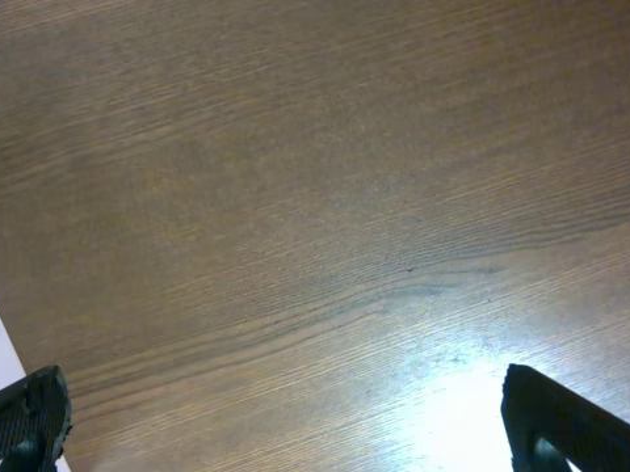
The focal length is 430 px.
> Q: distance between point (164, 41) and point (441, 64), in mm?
~209 millimeters
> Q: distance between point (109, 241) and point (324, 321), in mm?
~166 millimeters
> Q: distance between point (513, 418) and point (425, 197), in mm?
~253 millimeters
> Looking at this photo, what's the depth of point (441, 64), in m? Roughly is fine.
~0.34 meters
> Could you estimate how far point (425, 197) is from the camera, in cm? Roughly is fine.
~33 centimeters
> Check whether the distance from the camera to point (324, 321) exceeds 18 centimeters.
yes
